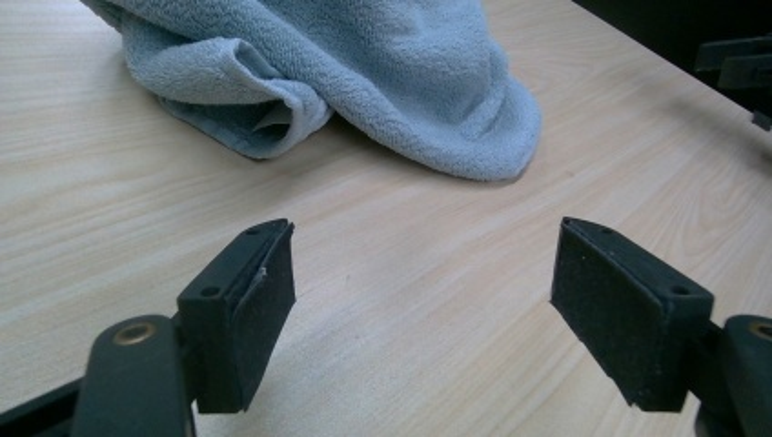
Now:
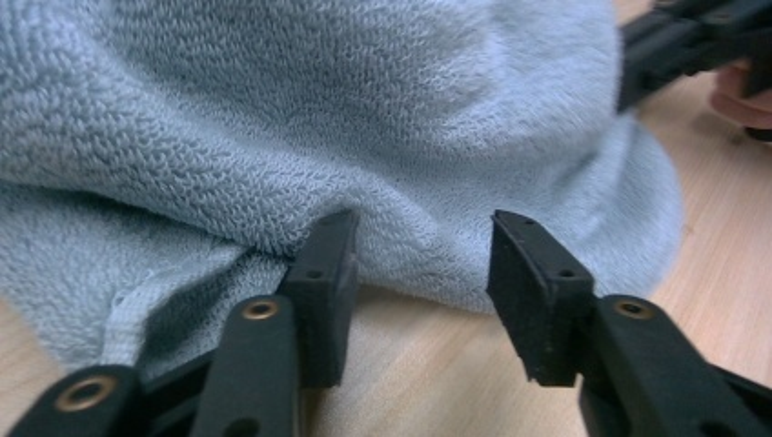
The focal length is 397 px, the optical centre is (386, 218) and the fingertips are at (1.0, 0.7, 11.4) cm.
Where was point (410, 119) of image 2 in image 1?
[373, 32]
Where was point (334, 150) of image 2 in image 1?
[333, 53]
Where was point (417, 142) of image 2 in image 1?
[377, 49]
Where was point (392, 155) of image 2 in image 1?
[364, 60]
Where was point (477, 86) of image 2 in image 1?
[410, 25]
